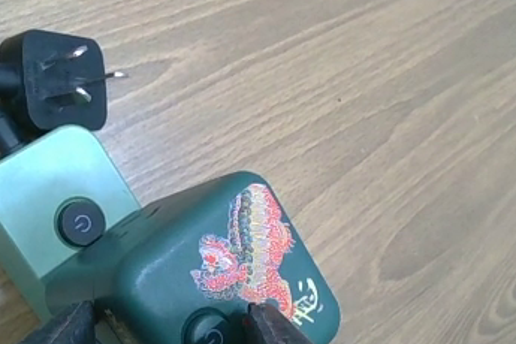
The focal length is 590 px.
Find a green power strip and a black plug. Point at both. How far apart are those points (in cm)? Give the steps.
Green power strip: at (14, 204), depth: about 18.4 cm
Black plug: at (60, 68), depth: about 19.8 cm
Gap in the image plane: about 4.9 cm
Depth gap = 19.8 - 18.4 = 1.4 cm
Total distance = sqrt(gap in the image plane^2 + depth gap^2) = sqrt(4.9^2 + 1.4^2) = 5.1 cm
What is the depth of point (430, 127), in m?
0.333
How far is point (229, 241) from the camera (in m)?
0.148
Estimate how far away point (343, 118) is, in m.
0.299
